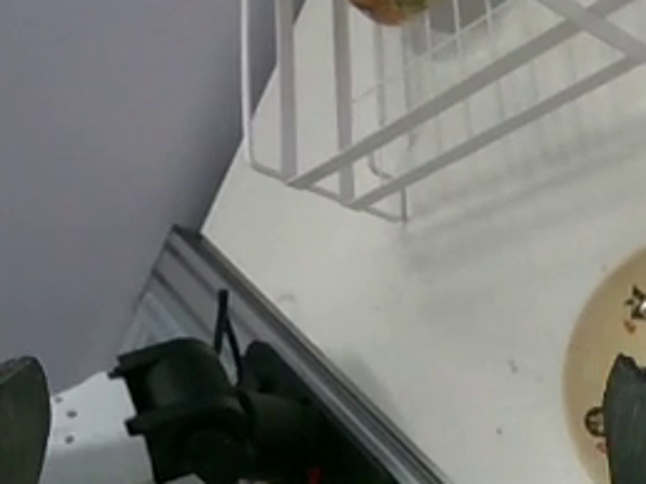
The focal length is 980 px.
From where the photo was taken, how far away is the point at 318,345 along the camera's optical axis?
2.446 feet

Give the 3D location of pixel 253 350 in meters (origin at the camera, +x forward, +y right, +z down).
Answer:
(0.782, -0.055, 0.086)

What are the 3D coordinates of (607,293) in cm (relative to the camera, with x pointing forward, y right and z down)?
(54.5, 16.0, 2.9)

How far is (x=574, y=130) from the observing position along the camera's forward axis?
1.986ft

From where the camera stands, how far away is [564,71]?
622mm

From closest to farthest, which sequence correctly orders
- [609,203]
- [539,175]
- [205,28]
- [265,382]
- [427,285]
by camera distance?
[609,203] → [539,175] → [427,285] → [265,382] → [205,28]

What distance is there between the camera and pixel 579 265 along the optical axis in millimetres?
577

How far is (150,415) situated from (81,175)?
0.33 metres

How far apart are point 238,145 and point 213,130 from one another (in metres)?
0.03

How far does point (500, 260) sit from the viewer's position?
62.7 cm

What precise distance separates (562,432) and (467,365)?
3.43 inches

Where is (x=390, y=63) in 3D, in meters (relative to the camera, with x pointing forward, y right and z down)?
(0.758, 0.052, -0.137)

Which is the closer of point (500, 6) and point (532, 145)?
point (532, 145)

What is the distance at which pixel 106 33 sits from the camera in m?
0.83

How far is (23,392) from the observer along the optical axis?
0.14m

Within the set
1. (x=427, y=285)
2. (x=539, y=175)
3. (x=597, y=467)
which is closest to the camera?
(x=597, y=467)

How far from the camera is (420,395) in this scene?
65.2 centimetres

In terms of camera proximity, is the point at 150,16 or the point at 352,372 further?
the point at 150,16

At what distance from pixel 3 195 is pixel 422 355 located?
40.5 centimetres

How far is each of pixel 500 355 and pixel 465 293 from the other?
0.05m

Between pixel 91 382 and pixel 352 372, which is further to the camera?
pixel 352 372

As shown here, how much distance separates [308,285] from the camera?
774mm

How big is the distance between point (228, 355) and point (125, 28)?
0.29m
